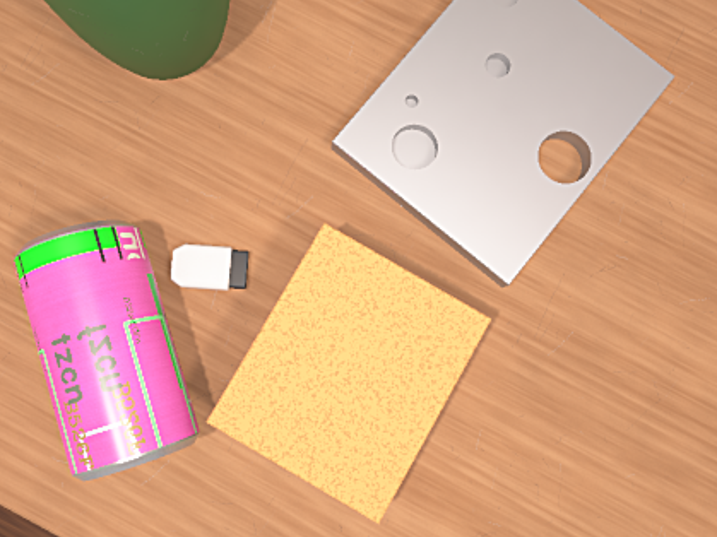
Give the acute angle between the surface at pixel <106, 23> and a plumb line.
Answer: 1 deg
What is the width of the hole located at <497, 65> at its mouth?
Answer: 1.5 cm
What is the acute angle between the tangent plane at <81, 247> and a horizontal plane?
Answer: 16 deg
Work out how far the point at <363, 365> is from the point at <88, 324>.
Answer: 13.6 cm
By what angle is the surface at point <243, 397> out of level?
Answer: 0 deg
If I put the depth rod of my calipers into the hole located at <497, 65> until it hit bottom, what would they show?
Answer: 0.8 cm
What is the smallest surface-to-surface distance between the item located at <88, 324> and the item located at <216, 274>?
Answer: 1.2 cm
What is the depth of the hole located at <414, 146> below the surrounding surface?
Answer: 1.0 cm
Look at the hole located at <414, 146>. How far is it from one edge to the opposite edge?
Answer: 2.7 cm
